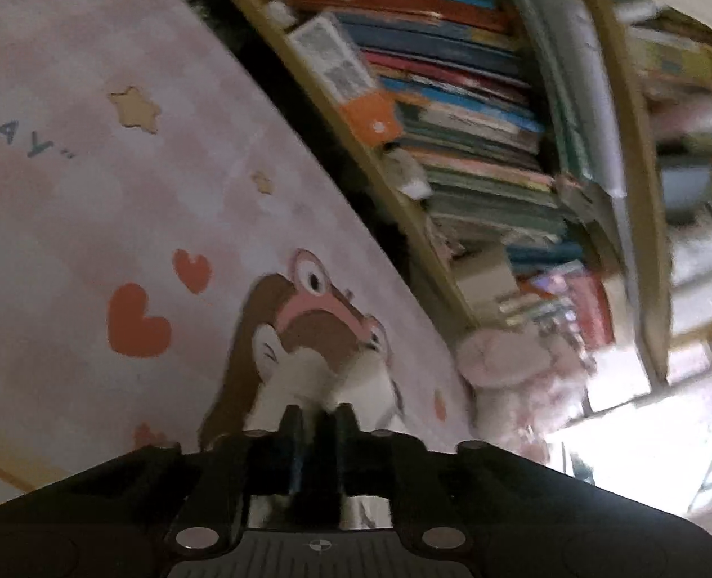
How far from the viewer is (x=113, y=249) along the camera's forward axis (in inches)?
6.25

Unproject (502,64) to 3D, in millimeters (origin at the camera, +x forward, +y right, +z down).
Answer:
(375, 156, -234)

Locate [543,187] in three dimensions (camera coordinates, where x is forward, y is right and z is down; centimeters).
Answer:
(47.8, 23.6, -12.8)

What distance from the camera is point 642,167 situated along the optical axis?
371mm

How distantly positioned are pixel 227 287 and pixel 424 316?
310 millimetres

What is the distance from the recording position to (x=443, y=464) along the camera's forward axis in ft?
0.280

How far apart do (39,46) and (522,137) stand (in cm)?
47.0

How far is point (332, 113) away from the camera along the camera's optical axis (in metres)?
0.366

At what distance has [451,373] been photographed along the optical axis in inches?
20.40

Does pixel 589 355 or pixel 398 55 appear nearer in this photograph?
pixel 398 55

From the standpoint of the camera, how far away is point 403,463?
3.34 inches

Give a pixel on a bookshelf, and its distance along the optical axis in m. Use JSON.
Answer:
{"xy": [434, 94], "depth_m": 0.406}

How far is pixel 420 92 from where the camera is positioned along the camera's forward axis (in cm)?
40.5

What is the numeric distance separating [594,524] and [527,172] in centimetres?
47.7

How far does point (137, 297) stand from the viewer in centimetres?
16.3

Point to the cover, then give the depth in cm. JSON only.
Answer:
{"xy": [40, 207], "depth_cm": 13.0}

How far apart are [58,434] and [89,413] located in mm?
16

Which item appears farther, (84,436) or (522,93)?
(522,93)

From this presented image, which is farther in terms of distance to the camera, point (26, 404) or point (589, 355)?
point (589, 355)
